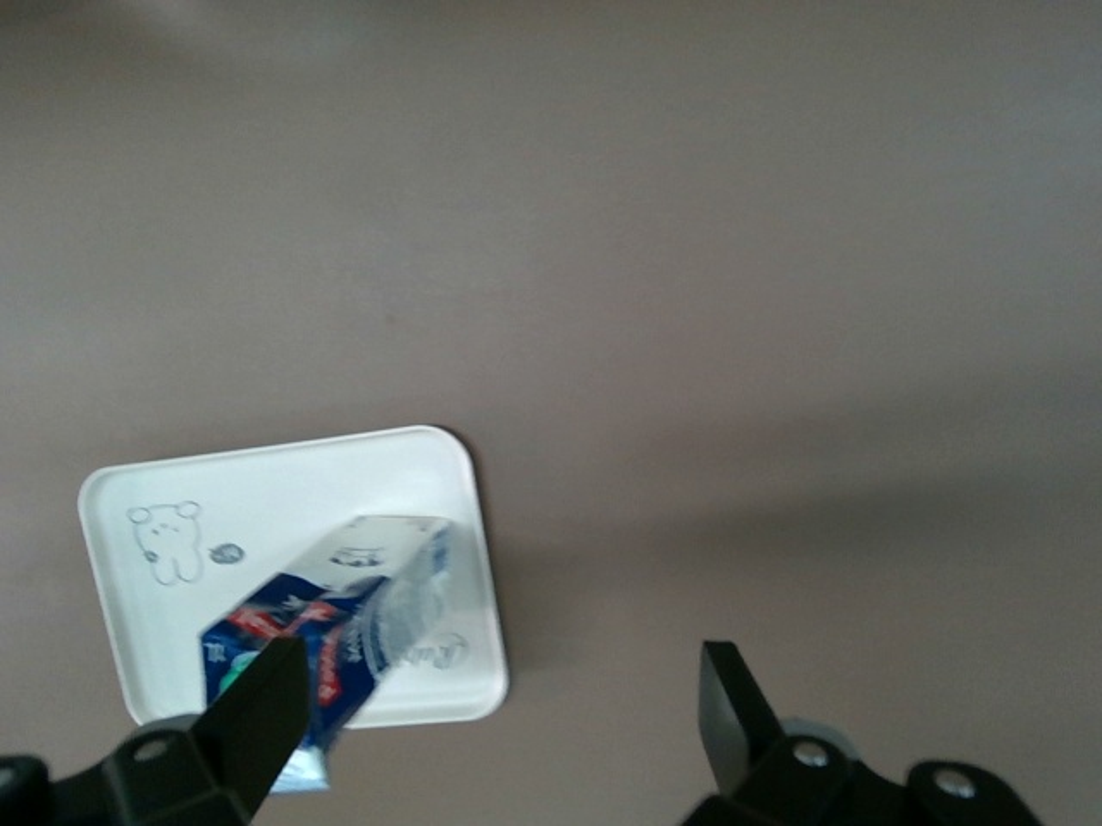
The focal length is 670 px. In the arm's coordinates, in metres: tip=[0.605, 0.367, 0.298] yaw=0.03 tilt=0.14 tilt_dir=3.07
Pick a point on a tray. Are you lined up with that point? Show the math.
Tray: at (235, 515)
Where the gripper would land: (596, 456)
Gap right in the image ≈ -0.275 m
Gap up in the image ≈ -0.047 m
Image right, in the arm's axes = (cos(yaw), sin(yaw)) = (cos(0.03), sin(0.03)) = (1.000, 0.030)
Image up, in the arm's axes = (-sin(yaw), cos(yaw)) = (-0.030, 1.000)
Move = gap right * image right + gap up * image up = -0.275 * (1.000, 0.030) + (-0.047) * (-0.030, 1.000) = (-0.274, -0.055) m
Target = tip + move = (0.605, 0.367) + (-0.274, -0.055) = (0.331, 0.312) m
Length of the move = sqrt((-0.274)^2 + (-0.055)^2) = 0.279 m
Lined up (within 0.02 m)? 0.279 >= 0.02, so no
